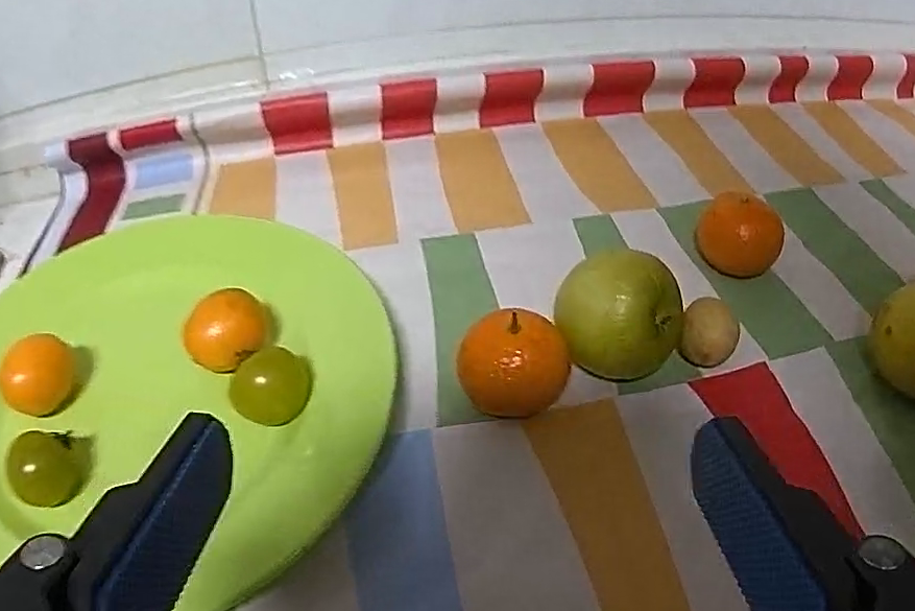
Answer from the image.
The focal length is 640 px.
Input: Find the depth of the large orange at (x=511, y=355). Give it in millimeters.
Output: It's roughly 216 millimeters from the lens.
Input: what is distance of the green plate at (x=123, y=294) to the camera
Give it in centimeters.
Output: The green plate at (x=123, y=294) sits about 28.2 centimeters away.
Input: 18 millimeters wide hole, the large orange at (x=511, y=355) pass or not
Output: nope
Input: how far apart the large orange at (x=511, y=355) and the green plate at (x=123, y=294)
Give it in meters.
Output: 0.194 meters or so.
